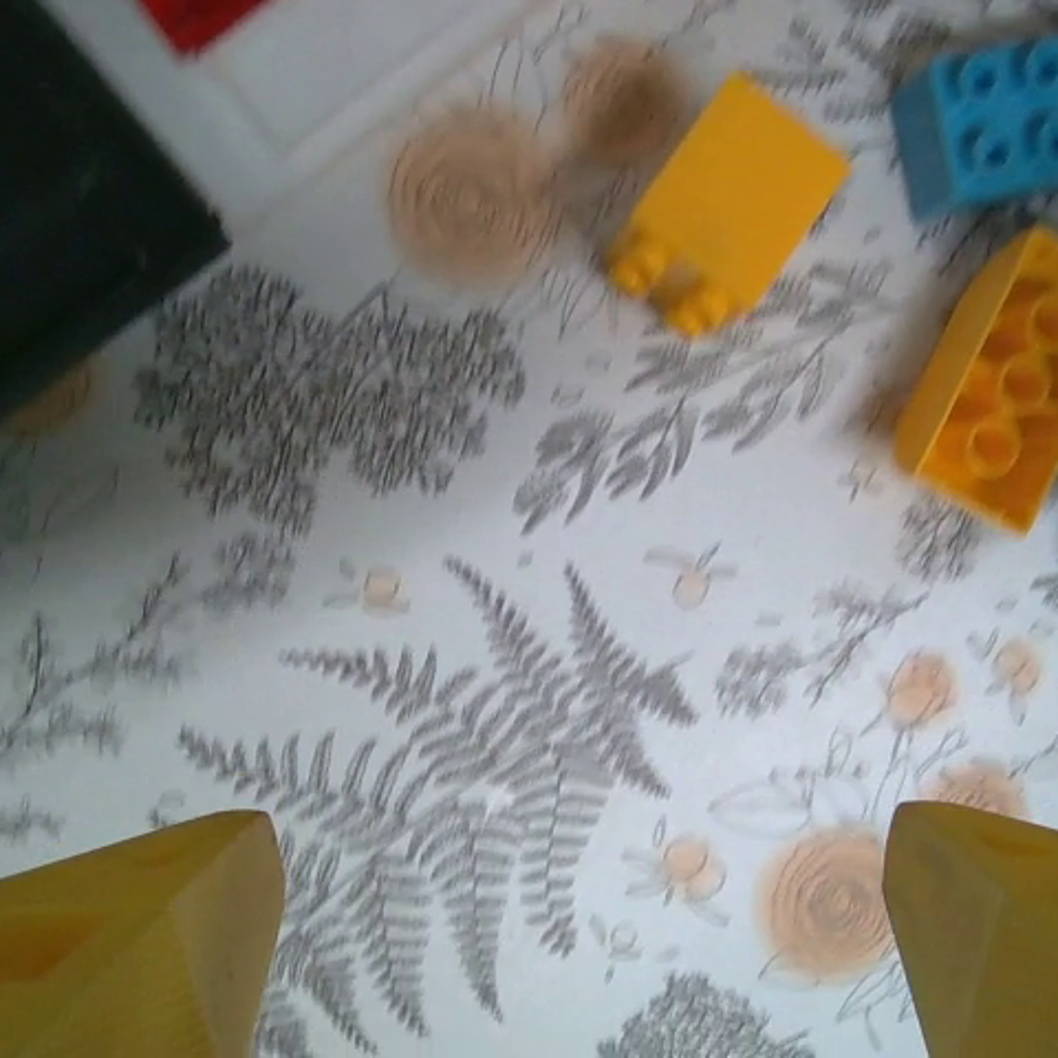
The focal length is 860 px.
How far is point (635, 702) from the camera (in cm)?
20.8
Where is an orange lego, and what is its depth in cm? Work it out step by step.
Pixel: (748, 181)
Edges: (659, 307), (794, 116)
Size in pixels = √((794 − 659)² + (307 − 116)²) = 234 px
True size ≈ 4.7 cm
Distance from the camera = focal length × true size / size in pixels = 860 × 4.7 / 234 = 17.3 cm
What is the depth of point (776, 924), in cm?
21.6
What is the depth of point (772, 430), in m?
0.209
